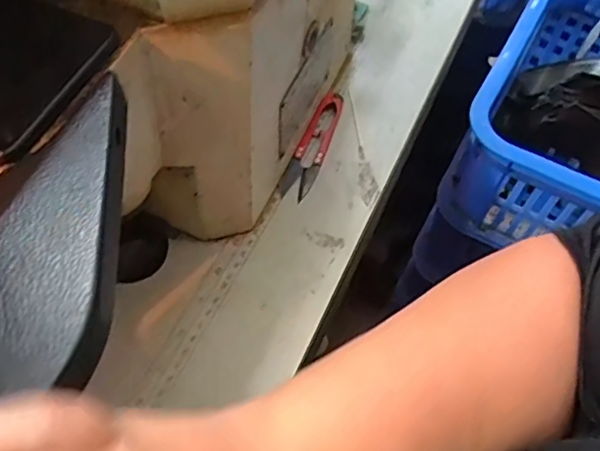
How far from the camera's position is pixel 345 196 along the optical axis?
444 millimetres

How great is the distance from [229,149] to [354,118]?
163 mm

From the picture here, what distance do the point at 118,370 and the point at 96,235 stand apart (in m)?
0.189

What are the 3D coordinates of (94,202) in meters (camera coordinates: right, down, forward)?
(-0.077, -0.009, 0.222)

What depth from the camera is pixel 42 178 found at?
0.227m

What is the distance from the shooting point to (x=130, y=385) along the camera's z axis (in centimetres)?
37.4

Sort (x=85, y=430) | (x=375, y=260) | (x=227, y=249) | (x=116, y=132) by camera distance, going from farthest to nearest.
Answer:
(x=375, y=260), (x=227, y=249), (x=116, y=132), (x=85, y=430)

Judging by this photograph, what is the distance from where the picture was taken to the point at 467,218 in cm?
63.1

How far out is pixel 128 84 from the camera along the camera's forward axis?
0.288m

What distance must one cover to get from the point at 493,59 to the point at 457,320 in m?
0.418

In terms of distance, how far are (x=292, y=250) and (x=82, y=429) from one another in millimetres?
264

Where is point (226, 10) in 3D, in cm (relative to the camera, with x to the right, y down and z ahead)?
(-3.4, -9.9, 27.2)

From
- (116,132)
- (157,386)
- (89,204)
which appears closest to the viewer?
(89,204)

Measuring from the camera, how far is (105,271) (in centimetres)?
21.9

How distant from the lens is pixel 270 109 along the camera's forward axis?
37.0cm

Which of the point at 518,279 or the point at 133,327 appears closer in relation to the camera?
the point at 518,279

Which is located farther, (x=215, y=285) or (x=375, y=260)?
(x=375, y=260)

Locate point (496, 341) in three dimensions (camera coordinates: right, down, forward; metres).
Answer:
(0.085, 0.050, 0.255)

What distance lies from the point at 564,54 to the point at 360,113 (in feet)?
1.404

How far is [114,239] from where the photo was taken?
234 millimetres

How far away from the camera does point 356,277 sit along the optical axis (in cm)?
121.9

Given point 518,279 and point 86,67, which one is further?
point 518,279

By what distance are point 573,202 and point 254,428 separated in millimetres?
420
